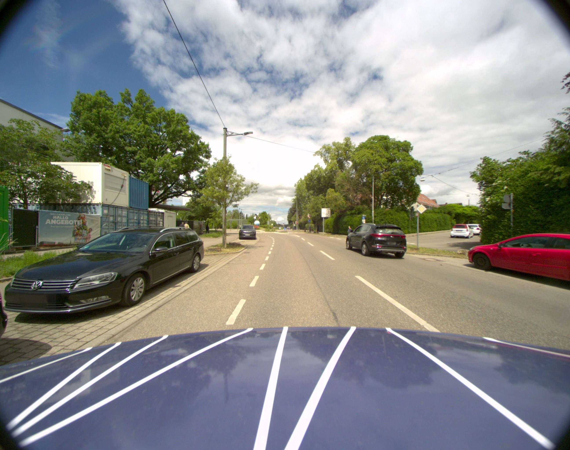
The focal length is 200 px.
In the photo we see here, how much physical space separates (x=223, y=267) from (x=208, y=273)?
1035mm

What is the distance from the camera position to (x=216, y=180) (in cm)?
1155

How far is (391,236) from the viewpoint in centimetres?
828

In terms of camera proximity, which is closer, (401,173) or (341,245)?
(341,245)

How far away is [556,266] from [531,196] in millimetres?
6481

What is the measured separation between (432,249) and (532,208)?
5728 millimetres

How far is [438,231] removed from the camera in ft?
123

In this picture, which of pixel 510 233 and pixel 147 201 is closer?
pixel 510 233

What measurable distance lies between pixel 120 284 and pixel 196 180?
29.0 metres

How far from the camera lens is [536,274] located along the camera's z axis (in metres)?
5.54

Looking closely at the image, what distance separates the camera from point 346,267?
7.81 m

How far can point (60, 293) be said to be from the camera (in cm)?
304

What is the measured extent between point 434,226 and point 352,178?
61.1 feet

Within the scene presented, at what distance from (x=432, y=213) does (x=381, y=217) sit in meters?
16.8

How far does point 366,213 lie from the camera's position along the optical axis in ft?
95.1

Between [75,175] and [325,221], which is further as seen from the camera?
[325,221]

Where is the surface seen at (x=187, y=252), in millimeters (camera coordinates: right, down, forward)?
(-3000, 752, 6068)

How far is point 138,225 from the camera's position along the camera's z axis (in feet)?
56.6

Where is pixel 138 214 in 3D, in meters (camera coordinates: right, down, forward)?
(-12.72, -1.13, 17.24)

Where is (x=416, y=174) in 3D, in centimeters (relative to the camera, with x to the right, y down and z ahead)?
(1838, -743, 2822)

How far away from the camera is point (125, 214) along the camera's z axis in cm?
1587

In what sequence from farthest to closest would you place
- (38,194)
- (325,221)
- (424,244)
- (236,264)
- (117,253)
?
(325,221) → (424,244) → (38,194) → (236,264) → (117,253)

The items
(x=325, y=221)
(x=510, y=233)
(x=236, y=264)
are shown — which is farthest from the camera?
(x=325, y=221)
